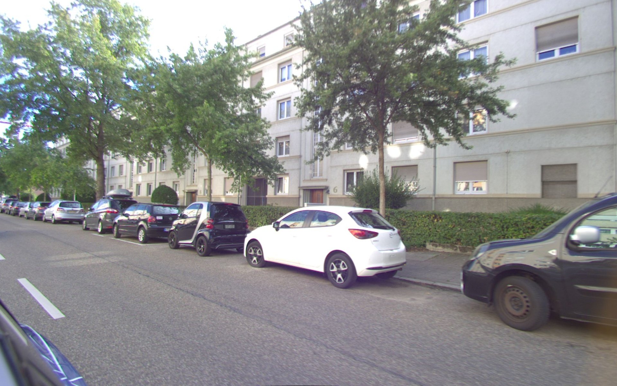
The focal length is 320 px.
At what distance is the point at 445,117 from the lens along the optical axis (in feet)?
36.1

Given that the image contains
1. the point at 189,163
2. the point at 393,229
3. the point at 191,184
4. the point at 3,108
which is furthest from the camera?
the point at 191,184

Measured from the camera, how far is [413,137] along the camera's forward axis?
18.8 meters

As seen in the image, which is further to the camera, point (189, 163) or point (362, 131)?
point (189, 163)

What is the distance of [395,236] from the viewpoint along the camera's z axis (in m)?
5.90

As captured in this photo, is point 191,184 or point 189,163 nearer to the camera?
point 189,163

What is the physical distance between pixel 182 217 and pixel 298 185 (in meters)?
15.0

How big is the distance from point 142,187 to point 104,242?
35377 millimetres

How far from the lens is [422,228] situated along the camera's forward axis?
10.6 meters

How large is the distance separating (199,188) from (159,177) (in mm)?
9535

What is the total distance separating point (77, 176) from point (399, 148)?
1392 inches

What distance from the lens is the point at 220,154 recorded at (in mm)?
15567

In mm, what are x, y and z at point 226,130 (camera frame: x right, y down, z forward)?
(-3737, -2878, 15398)

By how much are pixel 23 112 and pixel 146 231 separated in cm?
2092

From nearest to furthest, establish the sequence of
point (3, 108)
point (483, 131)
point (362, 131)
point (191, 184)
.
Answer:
point (362, 131) → point (483, 131) → point (3, 108) → point (191, 184)

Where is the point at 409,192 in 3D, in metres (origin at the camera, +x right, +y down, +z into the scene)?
(5.28, 0.05, 16.01)

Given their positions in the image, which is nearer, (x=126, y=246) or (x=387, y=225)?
(x=387, y=225)

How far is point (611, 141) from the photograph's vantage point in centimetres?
1309

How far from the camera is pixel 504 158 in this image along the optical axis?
1560cm

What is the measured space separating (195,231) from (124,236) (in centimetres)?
657

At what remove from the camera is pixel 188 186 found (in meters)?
35.7

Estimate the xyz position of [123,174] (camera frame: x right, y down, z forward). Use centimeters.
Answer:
(-2698, -260, 4811)

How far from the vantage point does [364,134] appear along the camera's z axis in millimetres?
12708
